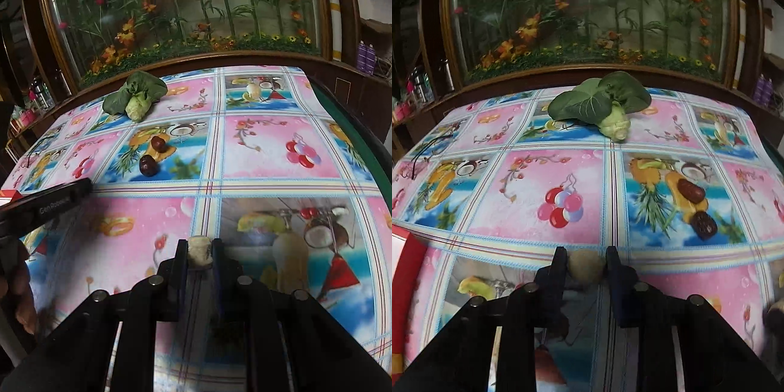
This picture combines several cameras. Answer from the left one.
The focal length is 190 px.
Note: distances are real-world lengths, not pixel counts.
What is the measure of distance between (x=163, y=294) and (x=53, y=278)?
0.478 feet

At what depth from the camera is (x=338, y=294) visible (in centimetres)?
8.3

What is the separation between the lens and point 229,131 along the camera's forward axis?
218 mm

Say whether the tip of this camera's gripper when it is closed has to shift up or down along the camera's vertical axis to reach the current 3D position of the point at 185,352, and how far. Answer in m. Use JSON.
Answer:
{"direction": "down", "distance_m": 0.057}

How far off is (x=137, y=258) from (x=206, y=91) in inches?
12.08

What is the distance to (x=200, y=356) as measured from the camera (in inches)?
3.17

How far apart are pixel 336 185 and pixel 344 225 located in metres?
0.044

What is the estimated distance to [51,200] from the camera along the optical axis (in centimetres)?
10.0

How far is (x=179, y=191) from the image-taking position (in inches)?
6.61

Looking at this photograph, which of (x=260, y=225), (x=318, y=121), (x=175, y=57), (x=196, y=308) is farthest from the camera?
(x=175, y=57)

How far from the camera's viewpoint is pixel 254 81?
29.2cm

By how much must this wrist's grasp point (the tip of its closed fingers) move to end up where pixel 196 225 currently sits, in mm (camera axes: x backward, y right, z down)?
(-14, -2, -16)

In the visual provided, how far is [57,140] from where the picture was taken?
366 mm

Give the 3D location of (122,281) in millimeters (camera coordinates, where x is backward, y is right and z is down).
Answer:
(-121, -55, 64)

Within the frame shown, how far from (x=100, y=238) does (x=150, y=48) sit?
4.073 feet

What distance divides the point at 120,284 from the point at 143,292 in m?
0.072

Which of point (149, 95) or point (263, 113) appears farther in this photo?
point (149, 95)

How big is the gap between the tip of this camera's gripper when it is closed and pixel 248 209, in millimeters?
50

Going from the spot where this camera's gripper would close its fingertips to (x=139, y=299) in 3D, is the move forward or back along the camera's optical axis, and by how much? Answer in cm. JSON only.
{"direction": "back", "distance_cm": 6.9}

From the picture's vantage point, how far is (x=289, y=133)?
198mm

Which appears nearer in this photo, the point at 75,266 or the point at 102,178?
the point at 75,266

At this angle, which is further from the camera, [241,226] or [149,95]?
[149,95]

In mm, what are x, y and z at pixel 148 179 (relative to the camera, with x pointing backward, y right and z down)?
(-186, -48, -17)

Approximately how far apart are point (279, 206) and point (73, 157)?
321 millimetres

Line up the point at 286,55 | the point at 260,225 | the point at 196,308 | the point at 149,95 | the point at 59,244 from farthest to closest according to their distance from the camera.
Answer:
the point at 286,55 > the point at 149,95 > the point at 59,244 > the point at 260,225 > the point at 196,308

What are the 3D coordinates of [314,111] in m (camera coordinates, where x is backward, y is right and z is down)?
(-0.229, 0.187, -0.135)

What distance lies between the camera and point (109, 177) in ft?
0.664
